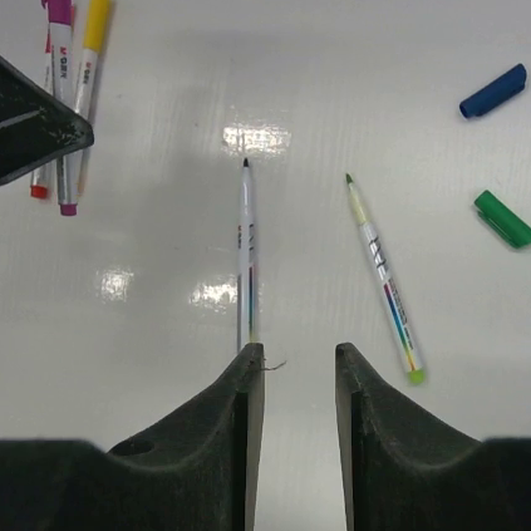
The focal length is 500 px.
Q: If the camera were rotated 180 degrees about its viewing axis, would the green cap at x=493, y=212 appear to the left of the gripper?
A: yes
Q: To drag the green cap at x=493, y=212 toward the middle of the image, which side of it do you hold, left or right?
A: left
